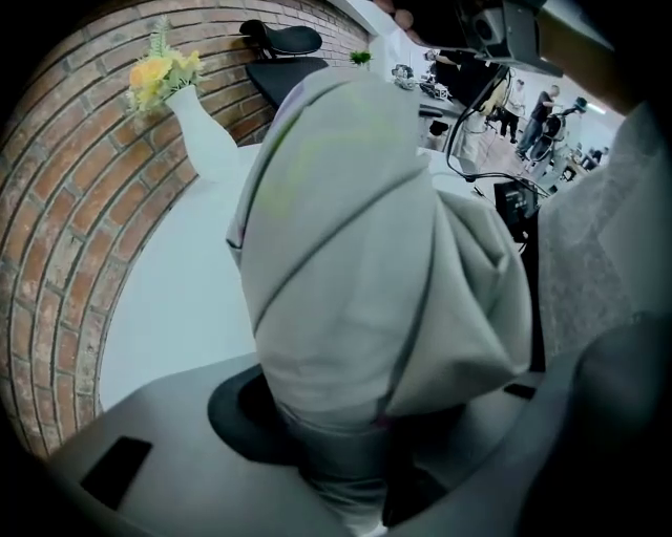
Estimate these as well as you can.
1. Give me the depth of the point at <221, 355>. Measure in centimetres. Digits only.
13.6
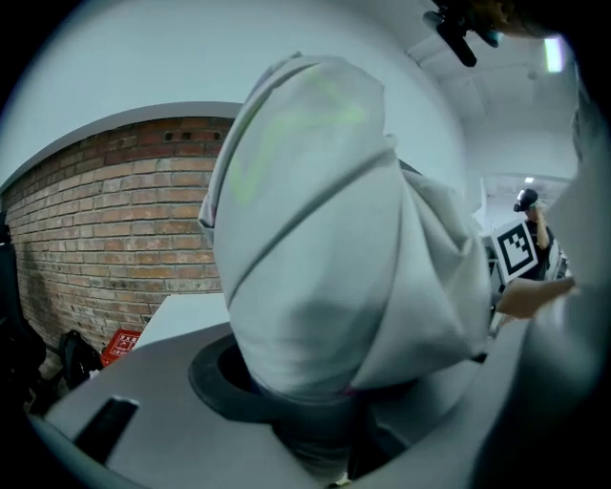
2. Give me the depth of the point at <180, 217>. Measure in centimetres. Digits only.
43.6
